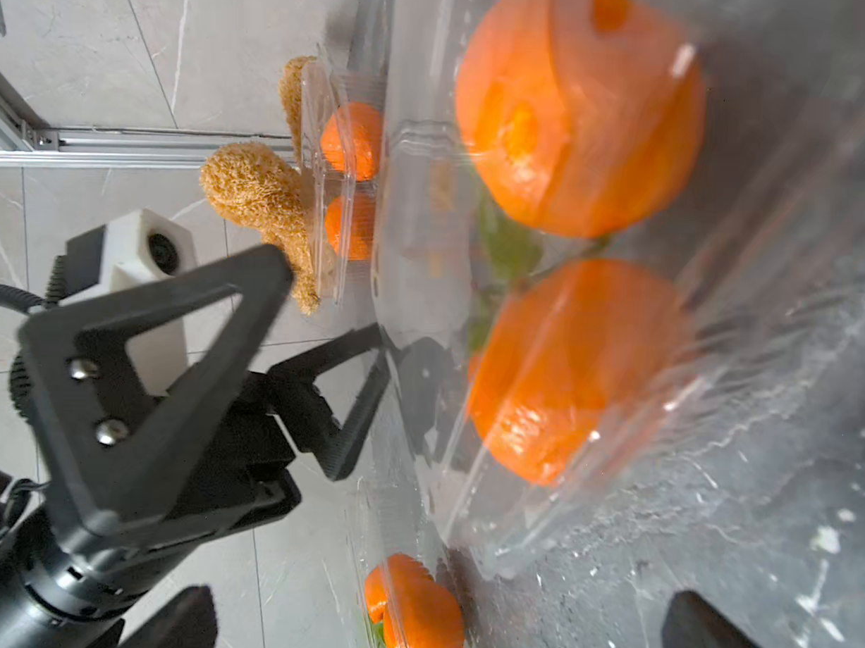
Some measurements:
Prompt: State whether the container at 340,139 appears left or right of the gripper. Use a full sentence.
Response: Relative to the end effector, the container at 340,139 falls on the left.

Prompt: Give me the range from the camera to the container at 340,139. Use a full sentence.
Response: Measured from the camera, the container at 340,139 is 14.5 inches away.

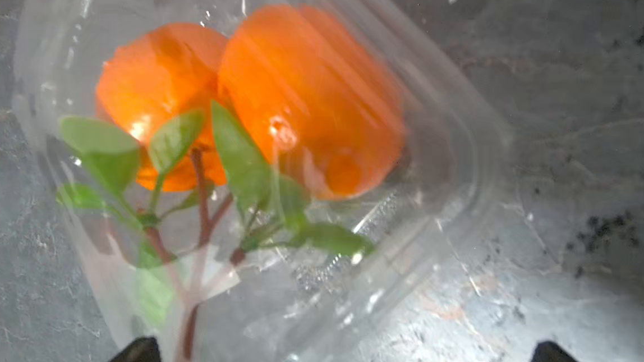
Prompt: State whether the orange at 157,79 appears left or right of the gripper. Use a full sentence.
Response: Relative to the end effector, the orange at 157,79 falls on the left.

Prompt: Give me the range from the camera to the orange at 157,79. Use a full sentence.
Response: Measured from the camera, the orange at 157,79 is 5.2 inches away.

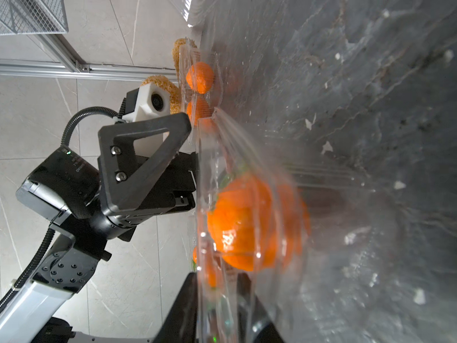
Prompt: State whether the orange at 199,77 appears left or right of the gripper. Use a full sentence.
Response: Relative to the end effector, the orange at 199,77 falls on the left.

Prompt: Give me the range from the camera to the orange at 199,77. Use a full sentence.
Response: Measured from the camera, the orange at 199,77 is 15.0 inches away.

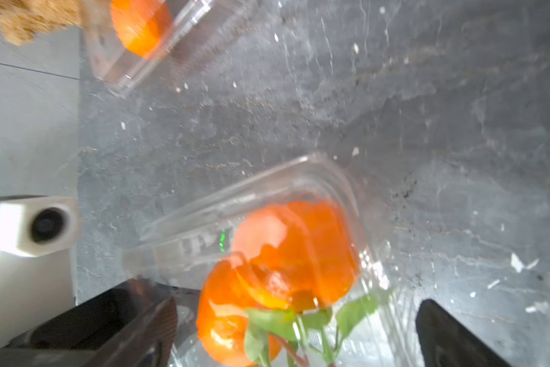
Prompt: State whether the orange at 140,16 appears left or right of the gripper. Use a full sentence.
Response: Relative to the end effector, the orange at 140,16 falls on the left.

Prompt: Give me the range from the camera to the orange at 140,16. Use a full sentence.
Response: Measured from the camera, the orange at 140,16 is 8.8 inches away.

